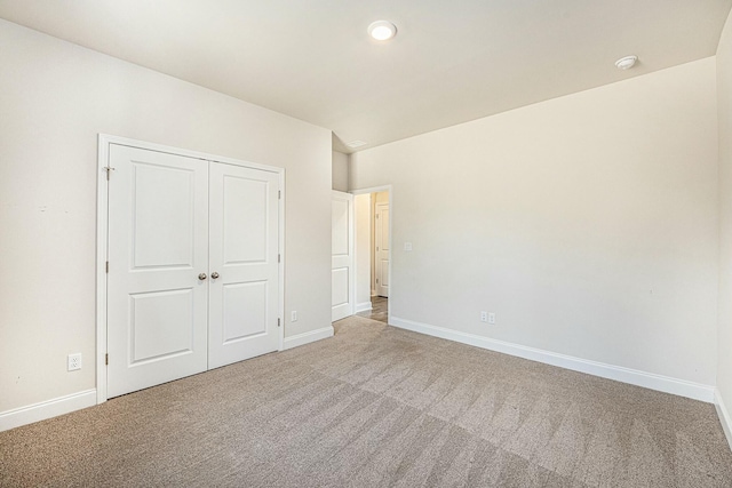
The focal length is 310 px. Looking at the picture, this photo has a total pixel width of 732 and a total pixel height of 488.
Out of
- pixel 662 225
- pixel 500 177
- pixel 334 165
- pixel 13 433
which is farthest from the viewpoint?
pixel 334 165

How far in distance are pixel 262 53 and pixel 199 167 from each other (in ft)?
4.07

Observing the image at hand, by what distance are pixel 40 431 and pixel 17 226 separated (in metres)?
1.41

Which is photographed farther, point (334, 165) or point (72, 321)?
point (334, 165)

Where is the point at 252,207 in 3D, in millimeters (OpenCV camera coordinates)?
(-1254, -403, 3389)

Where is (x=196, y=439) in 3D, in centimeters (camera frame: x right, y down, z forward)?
(-111, 128, 201)

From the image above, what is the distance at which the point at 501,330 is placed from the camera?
3.59m

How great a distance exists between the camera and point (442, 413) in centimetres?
231

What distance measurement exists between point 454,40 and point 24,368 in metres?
3.87

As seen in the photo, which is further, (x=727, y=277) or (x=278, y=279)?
(x=278, y=279)

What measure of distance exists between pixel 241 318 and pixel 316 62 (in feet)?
8.52

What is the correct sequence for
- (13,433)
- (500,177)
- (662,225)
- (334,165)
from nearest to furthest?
(13,433), (662,225), (500,177), (334,165)

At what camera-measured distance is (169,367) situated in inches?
110

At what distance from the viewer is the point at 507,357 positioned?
11.3 ft

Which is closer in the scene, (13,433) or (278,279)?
(13,433)

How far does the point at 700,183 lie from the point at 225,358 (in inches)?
180

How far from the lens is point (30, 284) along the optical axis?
86.0 inches

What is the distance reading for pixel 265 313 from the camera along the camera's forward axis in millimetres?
3502

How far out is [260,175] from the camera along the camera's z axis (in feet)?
11.3

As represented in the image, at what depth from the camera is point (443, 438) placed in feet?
6.61

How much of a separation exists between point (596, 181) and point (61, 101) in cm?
458

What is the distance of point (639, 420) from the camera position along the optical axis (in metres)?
2.23

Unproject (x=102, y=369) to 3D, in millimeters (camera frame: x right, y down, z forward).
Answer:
(-2102, 1003, 2451)
